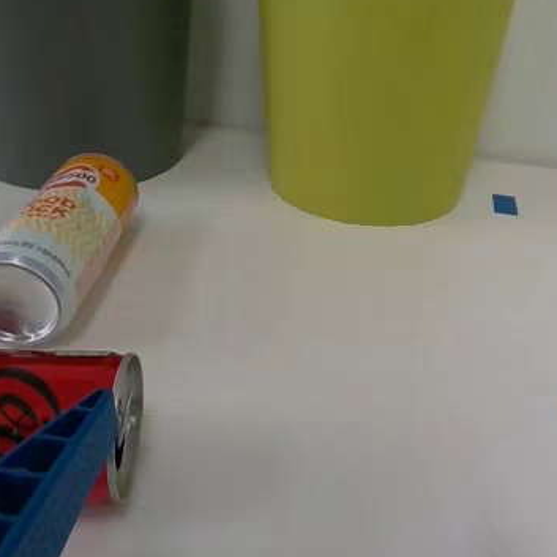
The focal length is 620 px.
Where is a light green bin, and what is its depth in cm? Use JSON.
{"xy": [385, 24], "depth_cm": 37.5}
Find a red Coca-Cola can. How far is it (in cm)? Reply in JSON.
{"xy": [7, 399], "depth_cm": 20.4}
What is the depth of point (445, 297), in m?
0.375
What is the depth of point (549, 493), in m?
0.250
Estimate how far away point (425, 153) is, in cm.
42.8
